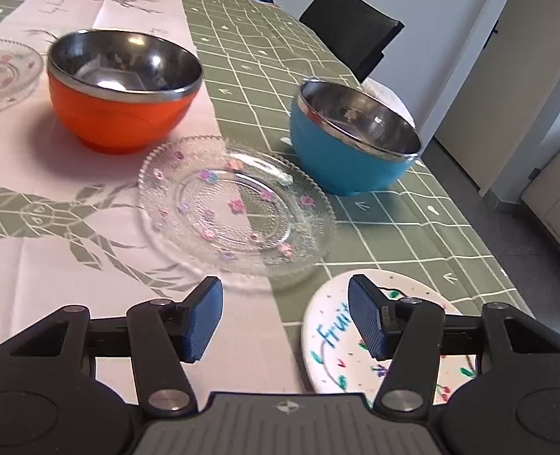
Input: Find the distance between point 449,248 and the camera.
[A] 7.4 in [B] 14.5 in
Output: B
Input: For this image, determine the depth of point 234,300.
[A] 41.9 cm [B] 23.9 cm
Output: B
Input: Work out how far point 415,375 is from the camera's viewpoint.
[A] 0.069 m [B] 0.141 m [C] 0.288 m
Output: A
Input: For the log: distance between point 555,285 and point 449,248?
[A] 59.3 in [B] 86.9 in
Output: B
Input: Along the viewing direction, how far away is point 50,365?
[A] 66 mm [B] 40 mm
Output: A
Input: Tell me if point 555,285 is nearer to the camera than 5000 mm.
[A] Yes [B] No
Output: A
